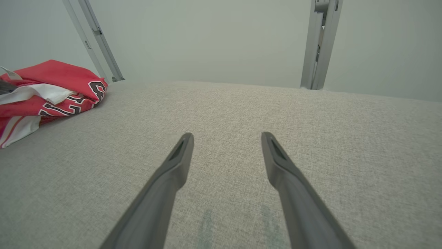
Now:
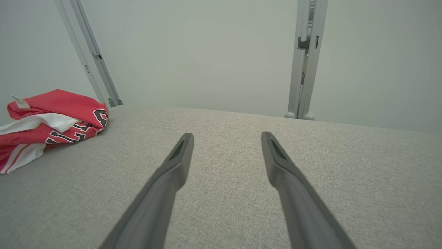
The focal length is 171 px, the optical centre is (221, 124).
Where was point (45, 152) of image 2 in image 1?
[40, 126]
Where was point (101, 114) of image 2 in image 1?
[97, 86]
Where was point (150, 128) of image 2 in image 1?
[149, 100]
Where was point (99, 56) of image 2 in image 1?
[99, 32]
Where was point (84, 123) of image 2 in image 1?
[79, 96]
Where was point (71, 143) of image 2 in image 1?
[66, 116]
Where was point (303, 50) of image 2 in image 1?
[320, 14]
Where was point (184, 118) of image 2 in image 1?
[186, 90]
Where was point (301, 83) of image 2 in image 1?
[318, 51]
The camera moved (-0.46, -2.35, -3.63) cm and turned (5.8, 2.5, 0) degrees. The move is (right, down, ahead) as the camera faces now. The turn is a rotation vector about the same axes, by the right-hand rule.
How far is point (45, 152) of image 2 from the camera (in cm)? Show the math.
In image 1: (40, 126)
Lens distortion: too large to triangulate
Depth by eye ≈ 35.2 cm
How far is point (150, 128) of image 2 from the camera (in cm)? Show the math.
In image 1: (149, 100)
Lens distortion: small
With the camera's turn undone = (149, 100) rotated by (-5.8, -2.5, 0) degrees = (141, 117)
Shift in y = 117 - 128 = -11 px
Pixels from centre = 117 - 124 = -7 px
Depth = (focal length * move down - pixels from centre * move ahead) / shift = (171 * (-2.35) - (-7) * (-3.63)) / (-11) = (-401.85 - 25.41) / (-11) = -427.26 / (-11) = 38.8 cm
